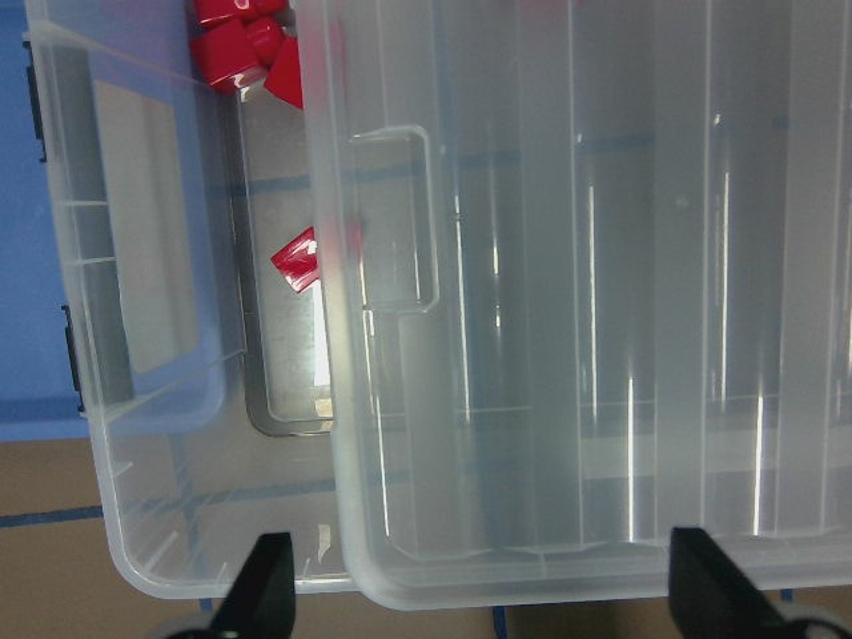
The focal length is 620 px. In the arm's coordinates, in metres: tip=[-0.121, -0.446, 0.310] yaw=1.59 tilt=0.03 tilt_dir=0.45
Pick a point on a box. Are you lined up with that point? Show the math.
Box: pixel (133, 559)
Going straight down, the gripper lands at: (444, 341)
Offset right in the picture: about -0.158 m
Offset up in the picture: about -0.075 m
Picture right, in the arm's axes = (cos(yaw), sin(yaw)) = (cos(1.59), sin(1.59)) = (-0.019, 1.000)
Picture up, in the arm's axes = (-sin(yaw), cos(yaw)) = (-1.000, -0.019)
Move = offset right * picture right + offset up * picture up = -0.158 * (-0.019, 1.000) + (-0.075) * (-1.000, -0.019) = (0.078, -0.157) m
New position = tip + move = (-0.121, -0.446) + (0.078, -0.157) = (-0.043, -0.603) m
Distance to move = sqrt(0.078^2 + (-0.157)^2) = 0.175 m
Lined up (within 0.02 m)? 0.175 >= 0.02, so no
